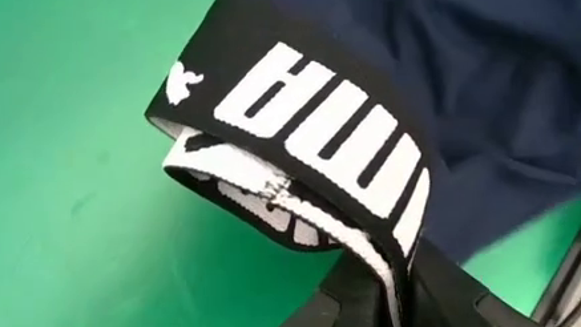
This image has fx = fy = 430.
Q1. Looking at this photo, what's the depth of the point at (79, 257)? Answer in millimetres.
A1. Around 207 mm.

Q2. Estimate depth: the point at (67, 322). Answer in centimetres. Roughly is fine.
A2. Around 20 cm.

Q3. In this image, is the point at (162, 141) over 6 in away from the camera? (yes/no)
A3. Yes.

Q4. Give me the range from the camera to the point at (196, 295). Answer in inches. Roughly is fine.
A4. Around 8 in.

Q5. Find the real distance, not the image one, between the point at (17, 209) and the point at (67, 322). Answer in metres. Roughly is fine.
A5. Around 0.06 m.

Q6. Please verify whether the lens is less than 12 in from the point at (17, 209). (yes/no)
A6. Yes.

